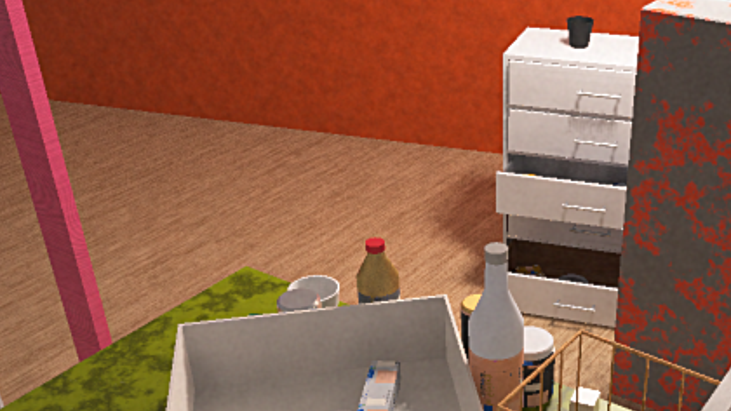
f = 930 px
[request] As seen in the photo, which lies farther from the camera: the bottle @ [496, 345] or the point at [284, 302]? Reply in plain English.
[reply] The point at [284, 302] sits farther back.
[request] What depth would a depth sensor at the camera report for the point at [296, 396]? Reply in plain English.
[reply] Around 4.7 feet.
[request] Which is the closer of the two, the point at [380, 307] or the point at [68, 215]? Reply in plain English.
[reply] The point at [380, 307] sits closer.
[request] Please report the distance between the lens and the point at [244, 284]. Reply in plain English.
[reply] It's 5.7 feet away.
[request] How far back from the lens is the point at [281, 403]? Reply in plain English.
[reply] It's 4.6 feet away.
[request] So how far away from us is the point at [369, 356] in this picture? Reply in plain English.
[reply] Its depth is about 4.8 feet.
